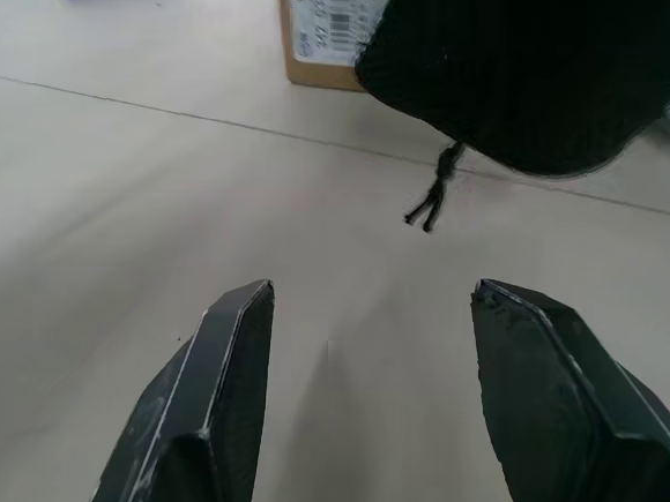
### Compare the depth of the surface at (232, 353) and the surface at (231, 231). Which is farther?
surface at (231, 231)

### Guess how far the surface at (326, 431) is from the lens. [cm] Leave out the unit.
11.2

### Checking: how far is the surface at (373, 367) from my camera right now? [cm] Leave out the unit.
12.5

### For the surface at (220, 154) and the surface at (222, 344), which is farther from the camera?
surface at (220, 154)

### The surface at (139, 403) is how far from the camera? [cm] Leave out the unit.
6.3

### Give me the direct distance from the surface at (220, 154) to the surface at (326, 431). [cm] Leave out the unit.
15.0

